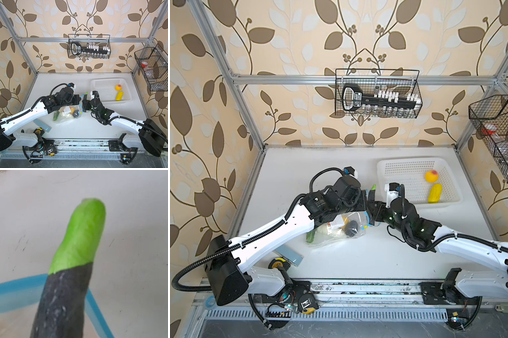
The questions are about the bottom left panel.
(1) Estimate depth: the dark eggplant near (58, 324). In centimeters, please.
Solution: 7.4
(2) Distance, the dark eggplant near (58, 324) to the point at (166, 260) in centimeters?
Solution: 21.5
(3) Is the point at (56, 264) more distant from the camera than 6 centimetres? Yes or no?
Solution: yes
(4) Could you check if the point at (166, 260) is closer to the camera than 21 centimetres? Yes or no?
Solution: no
